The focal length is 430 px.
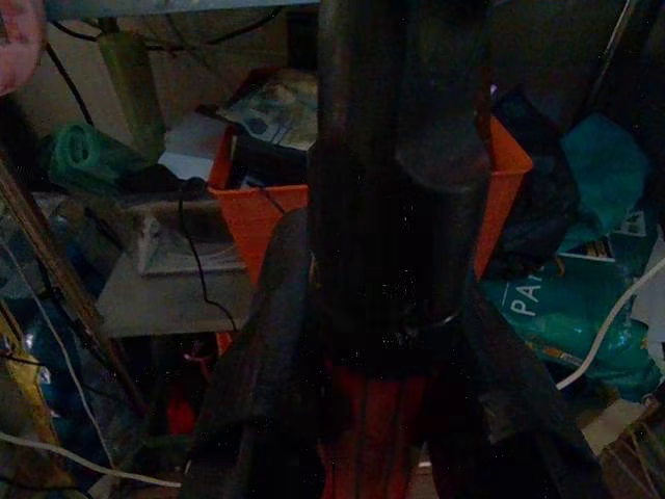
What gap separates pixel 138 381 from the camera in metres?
0.632

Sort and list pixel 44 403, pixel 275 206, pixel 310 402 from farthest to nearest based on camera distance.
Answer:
pixel 44 403 → pixel 275 206 → pixel 310 402

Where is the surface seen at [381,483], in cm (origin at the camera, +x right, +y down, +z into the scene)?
(0.9, 4.3, 7.7)

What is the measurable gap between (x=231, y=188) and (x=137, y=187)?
151 mm

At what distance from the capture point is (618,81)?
0.677 meters

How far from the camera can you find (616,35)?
2.116ft

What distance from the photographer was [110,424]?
2.101 ft

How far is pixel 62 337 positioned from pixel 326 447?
0.612 metres

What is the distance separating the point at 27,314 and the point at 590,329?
69.1 cm

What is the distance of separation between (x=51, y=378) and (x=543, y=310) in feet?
2.102

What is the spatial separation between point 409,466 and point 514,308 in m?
0.460

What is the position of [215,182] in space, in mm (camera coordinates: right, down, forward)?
(-105, -59, 371)

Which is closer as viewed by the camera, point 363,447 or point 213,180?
point 363,447

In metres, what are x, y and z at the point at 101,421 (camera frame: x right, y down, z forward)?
(-0.346, 0.255, 0.624)

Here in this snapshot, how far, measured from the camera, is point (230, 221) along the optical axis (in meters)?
0.376

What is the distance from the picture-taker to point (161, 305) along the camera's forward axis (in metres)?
0.552

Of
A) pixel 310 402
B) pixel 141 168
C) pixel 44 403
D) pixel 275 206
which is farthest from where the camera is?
pixel 44 403

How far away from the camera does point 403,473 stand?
0.077m

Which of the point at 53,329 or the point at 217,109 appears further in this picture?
the point at 53,329

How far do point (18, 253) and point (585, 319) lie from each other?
2.178 ft

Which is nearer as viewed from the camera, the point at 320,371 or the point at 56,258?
the point at 320,371

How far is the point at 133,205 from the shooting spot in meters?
0.497

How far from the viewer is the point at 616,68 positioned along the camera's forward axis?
66.7 centimetres
